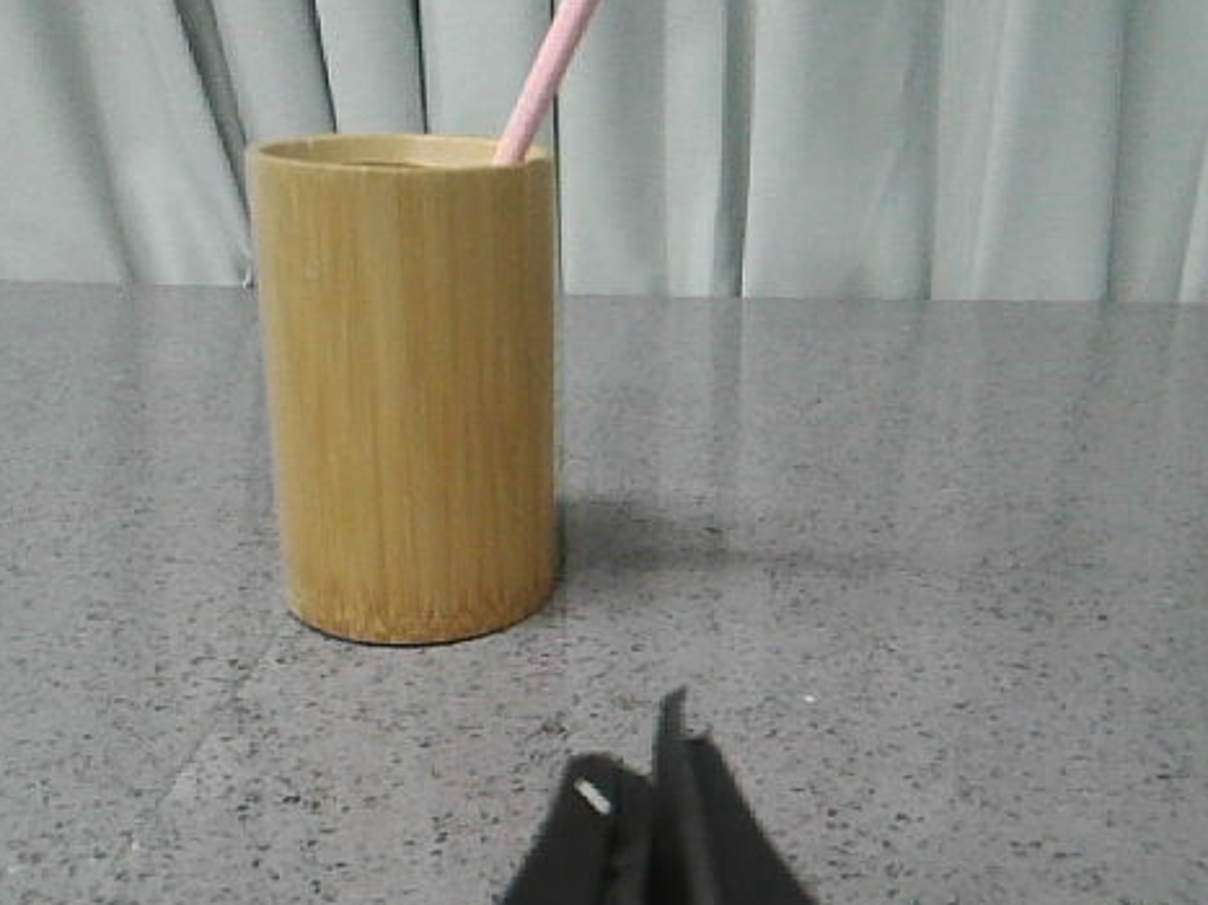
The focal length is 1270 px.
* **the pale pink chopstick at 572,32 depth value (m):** 0.317
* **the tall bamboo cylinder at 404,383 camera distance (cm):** 32.6
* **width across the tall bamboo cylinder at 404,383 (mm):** 76
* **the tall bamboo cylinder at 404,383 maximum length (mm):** 150
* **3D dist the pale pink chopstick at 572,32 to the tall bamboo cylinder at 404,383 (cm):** 9.7
